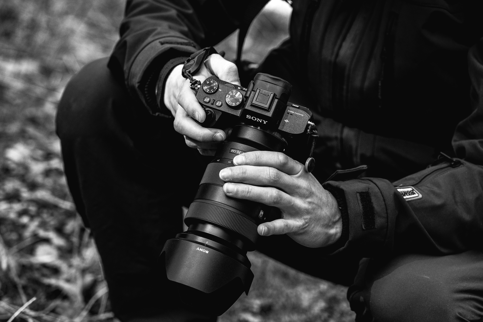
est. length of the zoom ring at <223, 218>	77 mm.
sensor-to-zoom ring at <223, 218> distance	718 mm.
